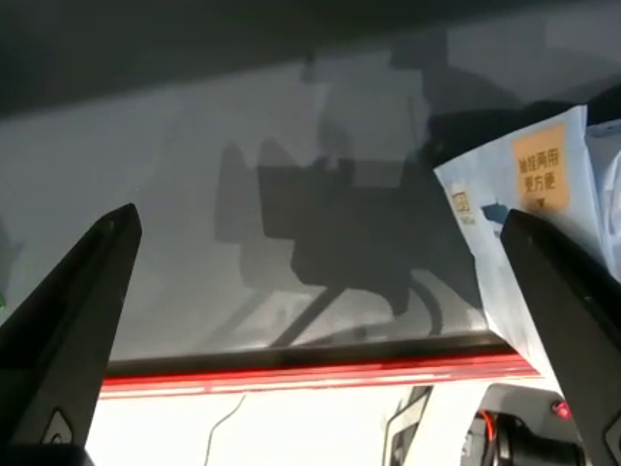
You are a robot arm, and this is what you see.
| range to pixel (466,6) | 210 mm |
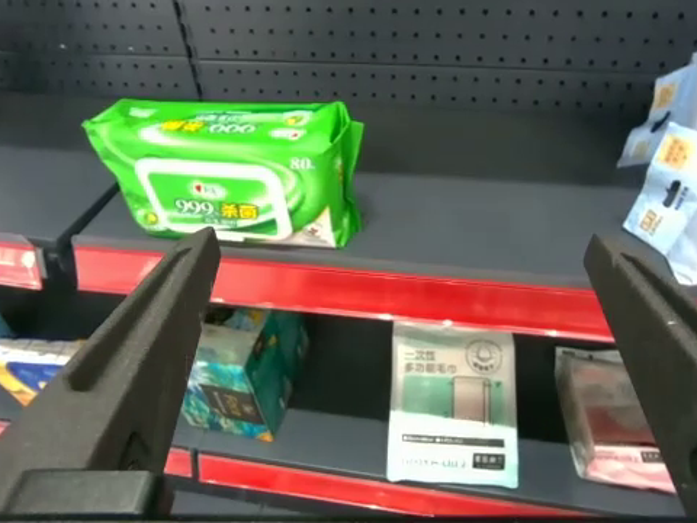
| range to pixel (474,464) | 620 mm |
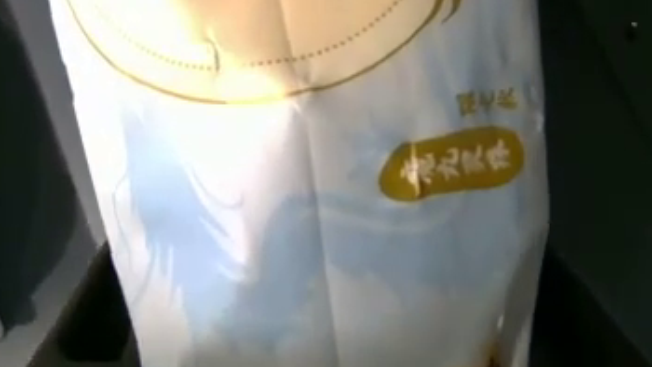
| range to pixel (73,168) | 184 mm |
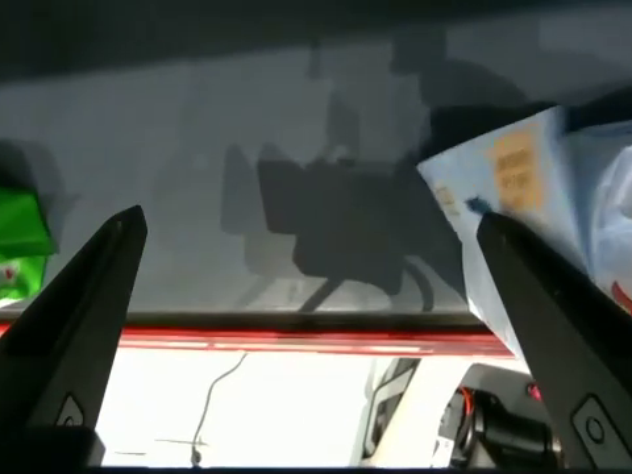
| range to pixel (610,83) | 197 mm |
